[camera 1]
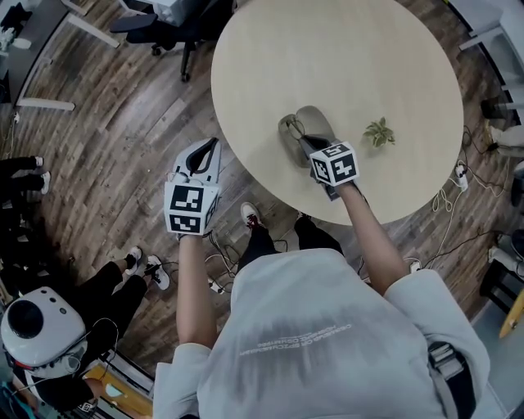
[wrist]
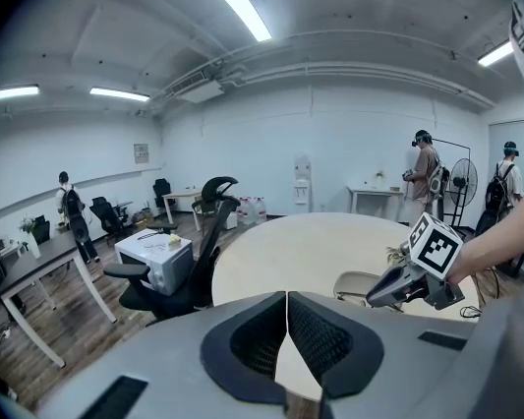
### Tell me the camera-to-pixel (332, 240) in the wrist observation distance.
around 61 cm

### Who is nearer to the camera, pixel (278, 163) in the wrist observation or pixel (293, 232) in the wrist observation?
pixel (293, 232) in the wrist observation

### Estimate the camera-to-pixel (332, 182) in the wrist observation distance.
around 257 cm

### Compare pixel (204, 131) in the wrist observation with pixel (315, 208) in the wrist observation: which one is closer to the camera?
pixel (315, 208) in the wrist observation

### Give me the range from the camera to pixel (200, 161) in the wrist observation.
around 358 cm

